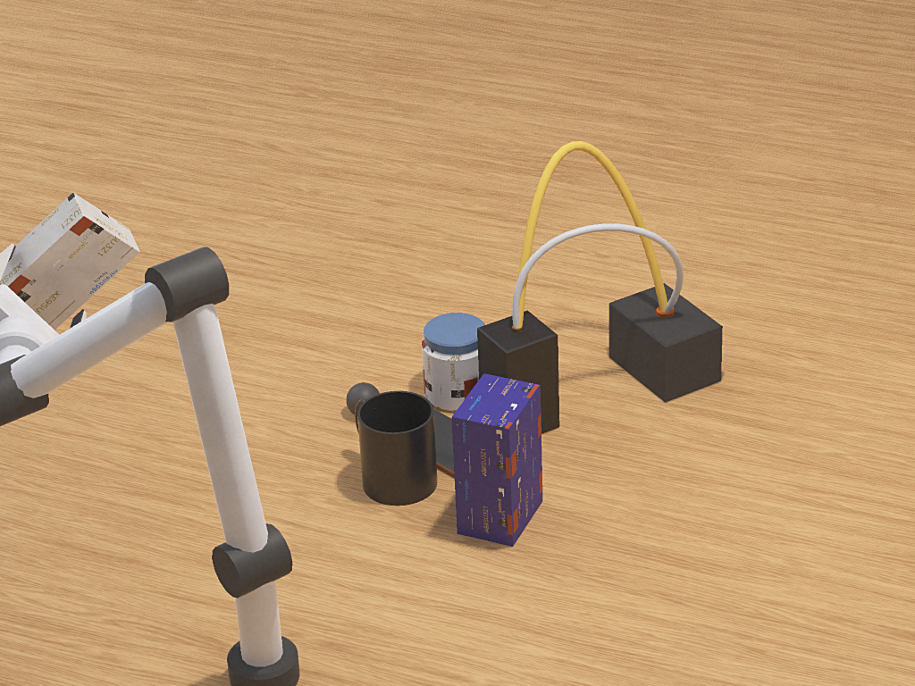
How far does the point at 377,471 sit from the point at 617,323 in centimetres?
39.9

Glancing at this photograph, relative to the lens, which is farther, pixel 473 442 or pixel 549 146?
pixel 549 146

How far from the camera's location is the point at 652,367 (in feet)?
9.465

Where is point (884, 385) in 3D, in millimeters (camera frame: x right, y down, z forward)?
(523, 52, 2902)

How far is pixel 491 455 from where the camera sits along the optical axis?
2.600 meters

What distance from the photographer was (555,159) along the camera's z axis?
2.760 metres

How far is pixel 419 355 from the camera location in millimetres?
2999

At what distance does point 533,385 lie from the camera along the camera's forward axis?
2.640 meters

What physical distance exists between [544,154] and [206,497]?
0.917 m

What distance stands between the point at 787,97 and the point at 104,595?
1448 millimetres

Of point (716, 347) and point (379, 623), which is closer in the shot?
point (379, 623)

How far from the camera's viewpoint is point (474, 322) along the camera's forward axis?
2.877 metres

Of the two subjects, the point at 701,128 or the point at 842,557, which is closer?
the point at 842,557

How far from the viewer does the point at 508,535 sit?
265.1 cm

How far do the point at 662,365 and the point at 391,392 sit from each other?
34.5 cm

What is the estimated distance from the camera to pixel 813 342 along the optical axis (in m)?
2.989

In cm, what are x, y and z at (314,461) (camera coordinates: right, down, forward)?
(-17.0, 14.1, 281.3)

